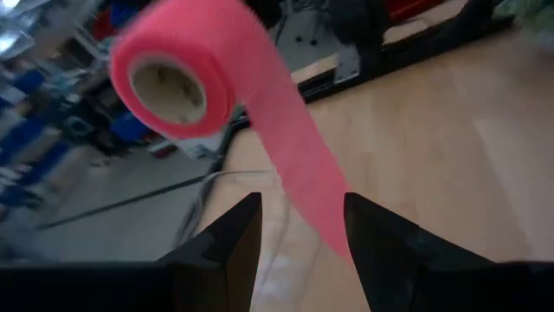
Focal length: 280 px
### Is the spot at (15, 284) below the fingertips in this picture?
yes

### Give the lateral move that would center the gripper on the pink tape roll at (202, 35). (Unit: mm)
36 mm left

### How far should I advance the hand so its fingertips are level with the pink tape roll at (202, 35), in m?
0.006 m

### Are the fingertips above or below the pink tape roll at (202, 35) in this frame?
below

